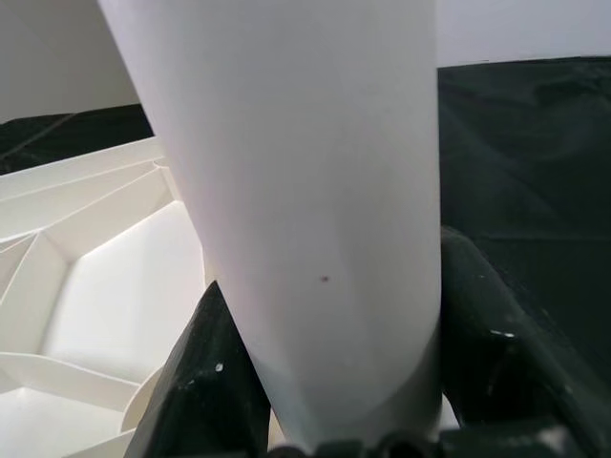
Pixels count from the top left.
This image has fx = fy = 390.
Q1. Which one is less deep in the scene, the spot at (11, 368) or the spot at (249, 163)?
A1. The spot at (249, 163).

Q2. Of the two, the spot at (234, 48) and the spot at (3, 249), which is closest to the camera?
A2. The spot at (234, 48).

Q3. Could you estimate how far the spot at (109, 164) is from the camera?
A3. 32.8 cm.

